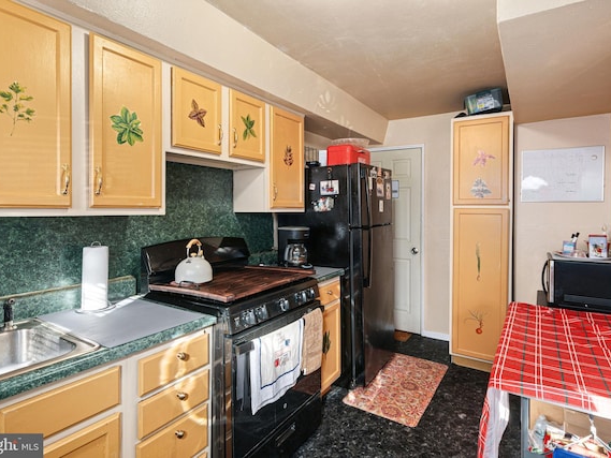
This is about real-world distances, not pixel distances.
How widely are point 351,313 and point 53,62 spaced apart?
2279 mm

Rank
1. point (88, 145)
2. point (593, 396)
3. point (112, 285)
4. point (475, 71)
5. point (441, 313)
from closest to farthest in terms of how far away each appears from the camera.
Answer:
point (593, 396)
point (88, 145)
point (112, 285)
point (475, 71)
point (441, 313)

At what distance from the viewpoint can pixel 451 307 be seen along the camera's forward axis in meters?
3.13

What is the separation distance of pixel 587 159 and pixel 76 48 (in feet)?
11.5

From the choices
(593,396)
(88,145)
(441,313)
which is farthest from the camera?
(441,313)

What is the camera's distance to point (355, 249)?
103 inches

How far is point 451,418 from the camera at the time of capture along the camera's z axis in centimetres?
230

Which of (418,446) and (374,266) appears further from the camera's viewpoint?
(374,266)

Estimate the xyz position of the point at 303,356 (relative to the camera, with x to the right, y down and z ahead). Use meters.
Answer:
(-0.01, 0.75, 2.01)

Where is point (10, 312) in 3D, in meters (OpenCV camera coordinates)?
(-1.20, 0.34, 1.43)

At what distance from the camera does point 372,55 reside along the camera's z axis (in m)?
2.31

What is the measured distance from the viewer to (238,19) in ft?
6.36

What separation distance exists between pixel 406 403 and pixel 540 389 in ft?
4.99

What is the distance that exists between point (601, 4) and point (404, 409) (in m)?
2.42

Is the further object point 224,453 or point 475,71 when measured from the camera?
point 475,71

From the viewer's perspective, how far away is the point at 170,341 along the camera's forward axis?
1.42 m

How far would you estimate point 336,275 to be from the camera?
8.38 feet

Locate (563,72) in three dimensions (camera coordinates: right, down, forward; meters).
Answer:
(1.35, -0.82, 1.77)

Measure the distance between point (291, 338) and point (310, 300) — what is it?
12.4 inches

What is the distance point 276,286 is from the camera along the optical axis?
1.96m

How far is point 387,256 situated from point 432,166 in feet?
4.15

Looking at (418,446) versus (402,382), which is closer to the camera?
(418,446)

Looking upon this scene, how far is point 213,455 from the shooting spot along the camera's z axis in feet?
5.22
